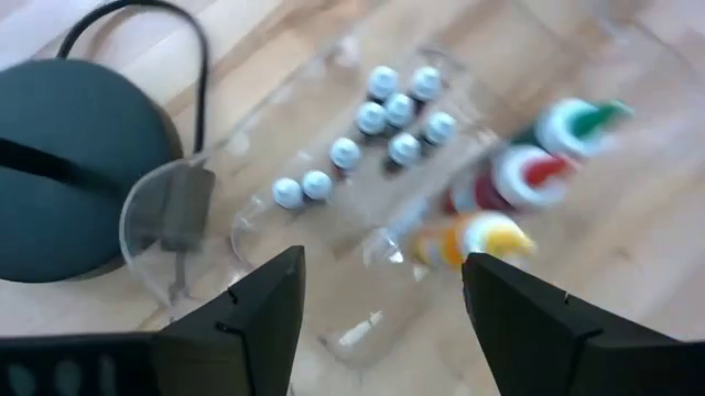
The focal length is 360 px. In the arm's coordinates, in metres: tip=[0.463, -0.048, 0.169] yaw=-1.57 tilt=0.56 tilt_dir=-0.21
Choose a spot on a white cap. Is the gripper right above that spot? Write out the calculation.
White cap: at (288, 194)
Where the gripper would land: (342, 268)
Offset right in the image ≈ -0.040 m
Offset up in the image ≈ 0.048 m
Image right, in the arm's axes = (cos(yaw), sin(yaw)) = (cos(-1.57), sin(-1.57)) = (0.001, -1.000)
Image up, in the arm's axes = (-sin(yaw), cos(yaw)) = (1.000, 0.001)
Move = offset right × image right + offset up × image up = -0.040 × (0.001, -1.000) + 0.048 × (1.000, 0.001) = (0.048, 0.040) m
New position = tip + move = (0.463, -0.048) + (0.048, 0.040) = (0.511, -0.008) m
Distance to move = √(0.048² + 0.040²) = 0.062 m
Lined up (within 0.02 m)? 0.062 ≥ 0.02, so no
